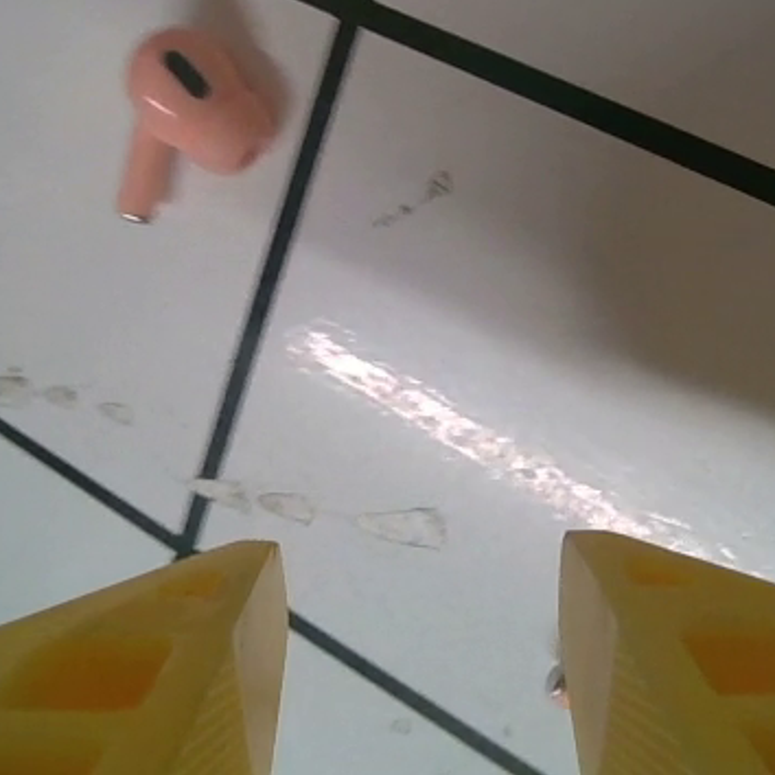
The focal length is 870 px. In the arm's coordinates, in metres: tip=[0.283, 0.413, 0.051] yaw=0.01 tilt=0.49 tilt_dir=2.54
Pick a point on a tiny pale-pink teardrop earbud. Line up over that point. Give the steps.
Tiny pale-pink teardrop earbud: pixel (193, 101)
Where the gripper would land: (516, 456)
Offset right in the picture ≈ -0.041 m
Offset up in the picture ≈ 0.051 m
Picture right, in the arm's axes = (cos(yaw), sin(yaw)) = (cos(0.01), sin(0.01)) = (1.000, 0.010)
Picture up, in the arm's axes = (-sin(yaw), cos(yaw)) = (-0.010, 1.000)
Move = offset right × picture right + offset up × picture up = -0.041 × (1.000, 0.010) + 0.051 × (-0.010, 1.000) = (-0.042, 0.051) m
Goal = tip + move = (0.283, 0.413) + (-0.042, 0.051) = (0.241, 0.464) m
Length of the move = √((-0.042)² + 0.051²) = 0.066 m
Already lined up (within 0.02 m)? 0.066 ≥ 0.02, so no
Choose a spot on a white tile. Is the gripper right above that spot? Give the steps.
White tile: pixel (587, 340)
Where the gripper would land: (516, 456)
Offset right in the picture ≈ 0.010 m
Offset up in the picture ≈ 0.019 m
Picture right, in the arm's axes = (cos(yaw), sin(yaw)) = (cos(0.01), sin(0.01)) = (1.000, 0.010)
Picture up, in the arm's axes = (-sin(yaw), cos(yaw)) = (-0.010, 1.000)
Move = offset right × picture right + offset up × picture up = 0.010 × (1.000, 0.010) + 0.019 × (-0.010, 1.000) = (0.010, 0.019) m
Goal = tip + move = (0.283, 0.413) + (0.010, 0.019) = (0.293, 0.432) m
Length of the move = √(0.010² + 0.019²) = 0.021 m
Lined up (within 0.02 m)? 0.021 ≥ 0.02, so no
